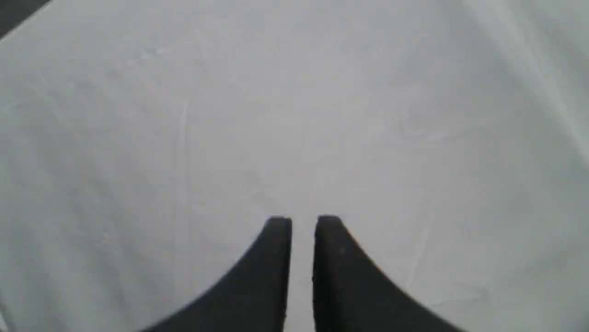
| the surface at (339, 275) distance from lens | 8.3 cm |
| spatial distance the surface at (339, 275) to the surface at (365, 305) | 1.2 cm |
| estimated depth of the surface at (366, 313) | 6.8 cm |
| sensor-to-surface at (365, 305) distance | 7.2 cm |
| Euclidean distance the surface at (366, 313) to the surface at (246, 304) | 2.0 cm |
